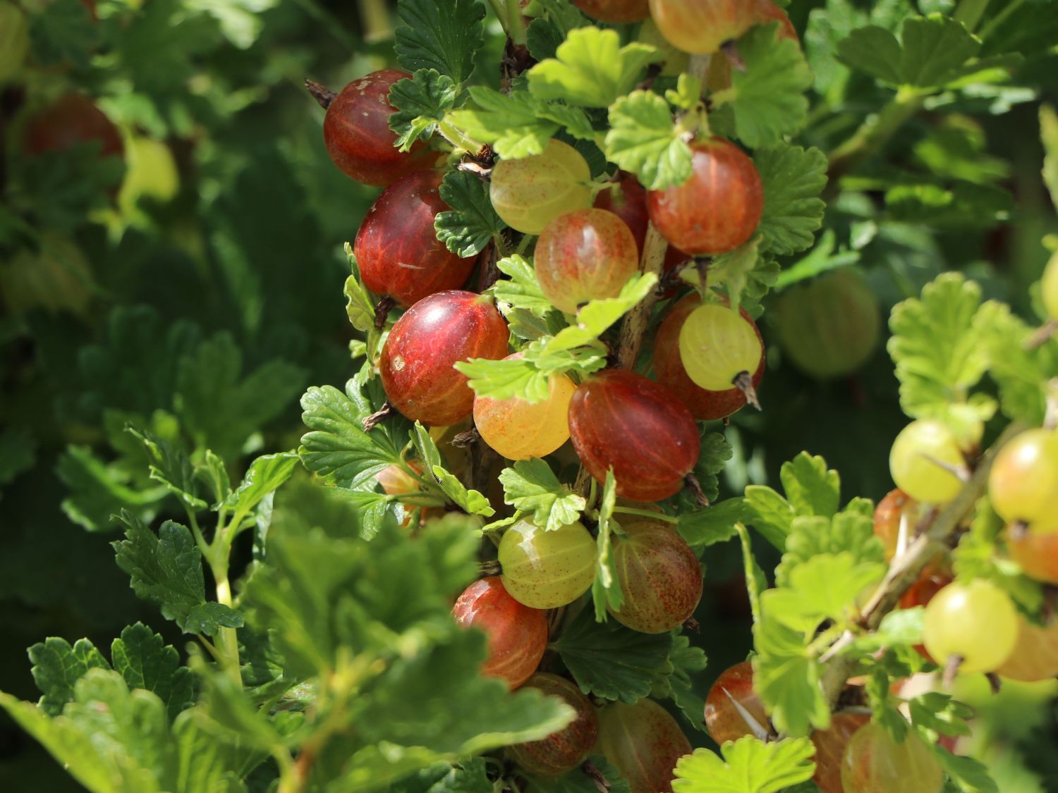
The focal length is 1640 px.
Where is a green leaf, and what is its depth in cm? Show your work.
Pixel: (941, 353)
Edges: (937, 279), (958, 433)
Span in the image = sqrt((958 - 937)^2 + (433 - 279)^2) = 155 px
Real span ≈ 2.3 cm
Distance from the camera = focal length * real span / span in the image = 1640 * 2.3 / 155 = 24.3 cm
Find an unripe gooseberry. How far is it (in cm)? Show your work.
Pixel: (655, 577)
Edges: (647, 520), (664, 632)
Span in the image = sqrt((664 - 647)^2 + (632 - 520)^2) = 113 px
Real span ≈ 2.0 cm
Distance from the camera = focal length * real span / span in the image = 1640 * 2.0 / 113 = 29.0 cm
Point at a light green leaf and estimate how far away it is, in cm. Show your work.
Pixel: (590, 69)
Edges: (529, 84), (657, 52)
Span in the image = sqrt((657 - 529)^2 + (84 - 52)^2) = 132 px
Real span ≈ 2.1 cm
Distance from the camera = focal length * real span / span in the image = 1640 * 2.1 / 132 = 26.1 cm
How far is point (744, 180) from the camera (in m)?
0.26
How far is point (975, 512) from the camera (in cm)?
24.9
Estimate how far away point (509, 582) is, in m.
0.28
